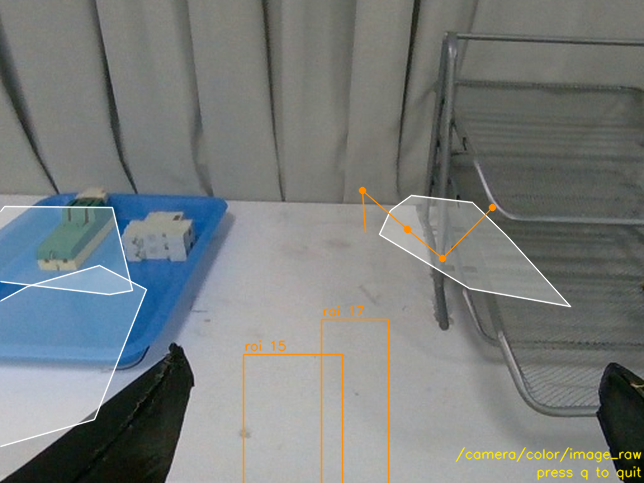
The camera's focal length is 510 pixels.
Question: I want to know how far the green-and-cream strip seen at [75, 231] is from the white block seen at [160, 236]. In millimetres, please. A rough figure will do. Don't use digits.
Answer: one hundred seventeen millimetres

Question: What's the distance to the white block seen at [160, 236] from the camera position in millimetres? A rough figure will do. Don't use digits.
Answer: six hundred nine millimetres

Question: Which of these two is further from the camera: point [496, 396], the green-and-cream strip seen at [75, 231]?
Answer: the green-and-cream strip seen at [75, 231]

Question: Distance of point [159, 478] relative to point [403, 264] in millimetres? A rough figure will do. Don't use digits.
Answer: five hundred forty-two millimetres

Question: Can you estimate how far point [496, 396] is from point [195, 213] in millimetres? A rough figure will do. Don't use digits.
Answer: four hundred sixty-four millimetres

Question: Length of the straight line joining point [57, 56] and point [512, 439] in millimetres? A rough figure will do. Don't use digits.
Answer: six hundred seventy-four millimetres

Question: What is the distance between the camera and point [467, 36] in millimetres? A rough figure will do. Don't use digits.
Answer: five hundred seventy millimetres

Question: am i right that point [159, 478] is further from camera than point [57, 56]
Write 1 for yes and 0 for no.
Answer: 0

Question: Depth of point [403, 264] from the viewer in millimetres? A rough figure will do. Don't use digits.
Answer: six hundred fifteen millimetres

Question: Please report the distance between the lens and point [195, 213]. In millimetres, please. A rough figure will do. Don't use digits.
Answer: seven hundred eleven millimetres

